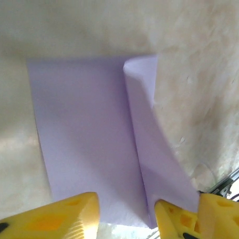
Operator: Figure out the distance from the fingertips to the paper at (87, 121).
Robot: About 2.9 in from the paper at (87, 121).
